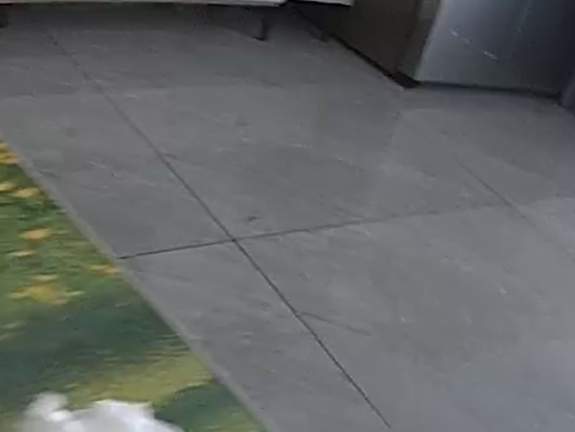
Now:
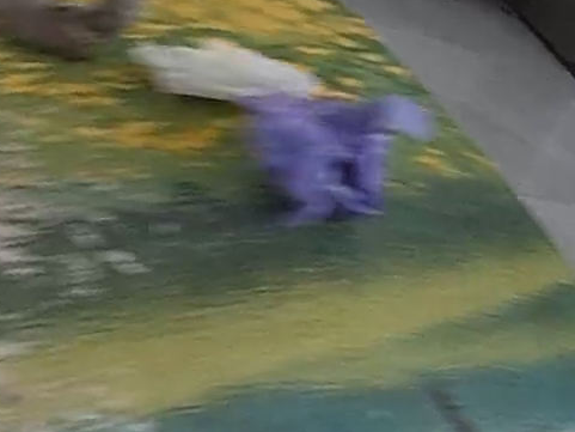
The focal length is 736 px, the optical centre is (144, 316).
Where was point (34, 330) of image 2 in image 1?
out of view
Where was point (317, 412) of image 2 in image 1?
out of view
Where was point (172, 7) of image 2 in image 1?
out of view
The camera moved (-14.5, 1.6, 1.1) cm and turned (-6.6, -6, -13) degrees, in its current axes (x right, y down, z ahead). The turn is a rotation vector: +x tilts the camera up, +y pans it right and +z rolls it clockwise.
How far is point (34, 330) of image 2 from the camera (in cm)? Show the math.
In image 1: out of view, so can't triangulate
Estimated depth ~ 21.4 cm
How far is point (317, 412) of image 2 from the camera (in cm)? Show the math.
In image 1: out of view, so can't triangulate
Estimated depth ~ 22.0 cm
